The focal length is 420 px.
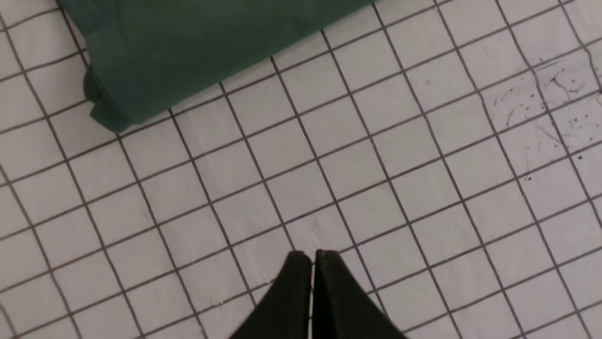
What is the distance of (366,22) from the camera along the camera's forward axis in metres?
0.357

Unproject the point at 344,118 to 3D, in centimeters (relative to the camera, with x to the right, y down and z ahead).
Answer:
(3.5, -4.7, 35.5)

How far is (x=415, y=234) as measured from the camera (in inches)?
13.87

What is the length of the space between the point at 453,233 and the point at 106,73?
0.298 metres

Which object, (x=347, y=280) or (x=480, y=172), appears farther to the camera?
(x=480, y=172)

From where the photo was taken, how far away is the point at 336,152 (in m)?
0.354

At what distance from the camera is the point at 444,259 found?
1.154 ft

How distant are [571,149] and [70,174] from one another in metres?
0.412

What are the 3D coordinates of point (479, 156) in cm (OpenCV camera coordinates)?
(14.6, -1.6, 35.4)

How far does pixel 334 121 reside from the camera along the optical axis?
0.355 meters

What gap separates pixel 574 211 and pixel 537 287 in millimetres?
69

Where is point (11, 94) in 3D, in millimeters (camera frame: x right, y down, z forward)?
(-242, -67, 353)

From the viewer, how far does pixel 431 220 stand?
1.157ft

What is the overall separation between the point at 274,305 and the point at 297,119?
11.03 inches

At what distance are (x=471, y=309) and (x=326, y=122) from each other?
0.639ft

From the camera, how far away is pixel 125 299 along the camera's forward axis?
1.148 feet

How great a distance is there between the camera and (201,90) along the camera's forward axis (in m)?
0.356

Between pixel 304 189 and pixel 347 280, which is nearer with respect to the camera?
pixel 347 280

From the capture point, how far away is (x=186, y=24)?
314 millimetres

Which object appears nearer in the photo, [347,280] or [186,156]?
[347,280]

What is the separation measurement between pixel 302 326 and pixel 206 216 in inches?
11.22
